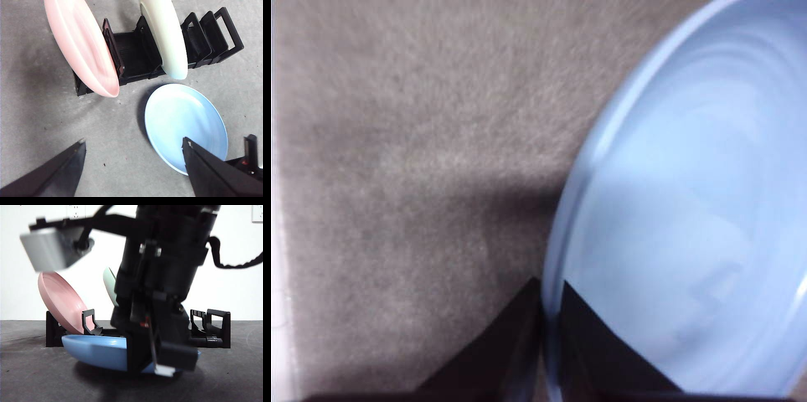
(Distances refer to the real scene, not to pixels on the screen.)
Between pixel <740, 51> and pixel <644, 67>, the distance is 6 centimetres.
Between the light blue plate seen at <690, 209> and pixel <725, 386>, the distance is 9 centimetres.
Between pixel <291, 130> and pixel <695, 286>, the distance is 17 centimetres.
Between pixel <754, 361> and pixel <390, 116>, the distance is 20 centimetres.
